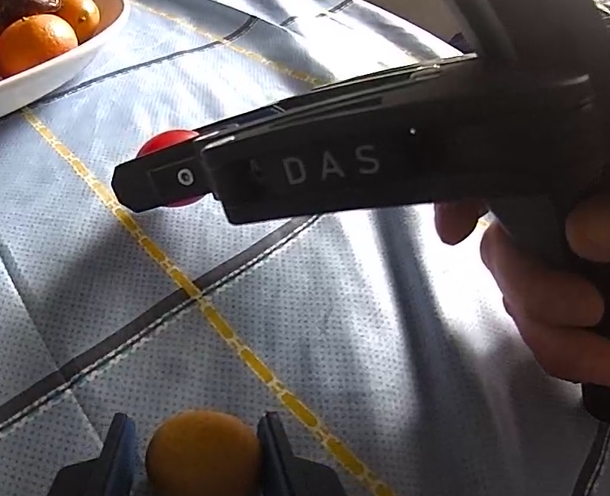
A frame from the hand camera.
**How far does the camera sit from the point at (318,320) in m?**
0.165 meters

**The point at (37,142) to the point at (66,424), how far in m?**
0.153 meters

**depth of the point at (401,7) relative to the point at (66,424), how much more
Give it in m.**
1.263 meters

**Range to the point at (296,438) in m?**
0.130 meters

